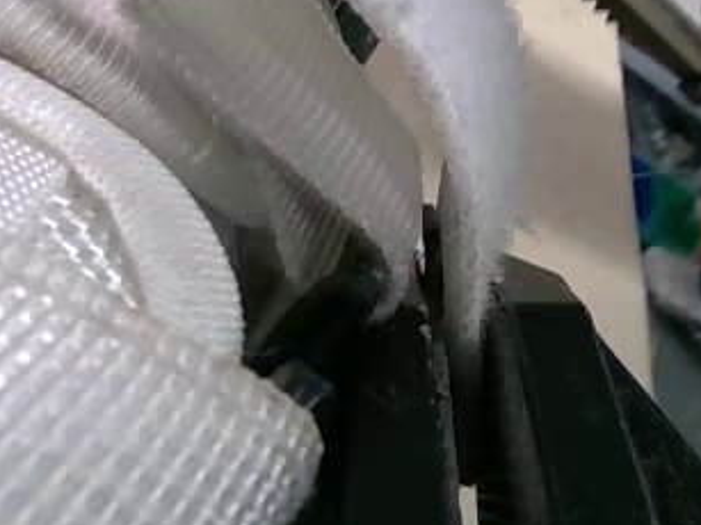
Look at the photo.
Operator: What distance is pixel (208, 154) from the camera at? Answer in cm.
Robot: Estimated at 7.5 centimeters.
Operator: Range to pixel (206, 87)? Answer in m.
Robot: Maybe 0.069 meters.
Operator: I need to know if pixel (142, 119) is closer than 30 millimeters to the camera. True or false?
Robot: false
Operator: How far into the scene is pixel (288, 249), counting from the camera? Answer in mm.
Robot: About 79 millimeters.
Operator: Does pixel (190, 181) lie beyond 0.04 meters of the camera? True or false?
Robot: true
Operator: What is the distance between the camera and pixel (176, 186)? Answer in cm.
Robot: It's roughly 7.3 centimeters from the lens.
